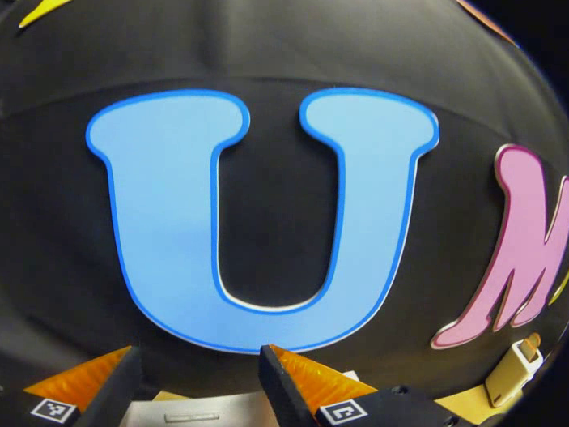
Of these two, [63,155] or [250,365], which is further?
[250,365]

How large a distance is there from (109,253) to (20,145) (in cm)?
21.5

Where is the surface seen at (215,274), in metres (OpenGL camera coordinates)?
(-0.063, -0.065, -0.229)

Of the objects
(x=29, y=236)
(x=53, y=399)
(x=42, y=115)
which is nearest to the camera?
(x=53, y=399)

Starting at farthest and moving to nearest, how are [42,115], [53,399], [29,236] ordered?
[29,236] → [42,115] → [53,399]

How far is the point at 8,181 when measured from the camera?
0.198 m

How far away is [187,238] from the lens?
0.221m

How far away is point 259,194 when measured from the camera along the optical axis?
217mm

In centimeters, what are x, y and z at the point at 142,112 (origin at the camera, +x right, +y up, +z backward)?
(-12.1, 10.9, -19.4)

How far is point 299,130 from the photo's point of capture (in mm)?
207

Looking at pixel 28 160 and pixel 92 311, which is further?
pixel 92 311

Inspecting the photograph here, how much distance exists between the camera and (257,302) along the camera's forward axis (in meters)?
0.237

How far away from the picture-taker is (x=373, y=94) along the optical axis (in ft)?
0.658

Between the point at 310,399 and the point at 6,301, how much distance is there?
0.551 m

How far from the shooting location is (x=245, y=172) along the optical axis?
0.696ft

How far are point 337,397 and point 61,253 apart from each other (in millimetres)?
336

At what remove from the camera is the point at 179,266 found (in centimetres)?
22.6

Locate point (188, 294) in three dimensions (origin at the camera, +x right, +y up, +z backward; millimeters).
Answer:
(-91, -92, -231)

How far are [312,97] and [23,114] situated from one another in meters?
0.348

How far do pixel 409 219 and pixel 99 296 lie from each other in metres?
0.360

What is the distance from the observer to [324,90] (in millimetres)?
200

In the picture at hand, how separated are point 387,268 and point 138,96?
298 millimetres

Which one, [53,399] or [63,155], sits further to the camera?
[63,155]
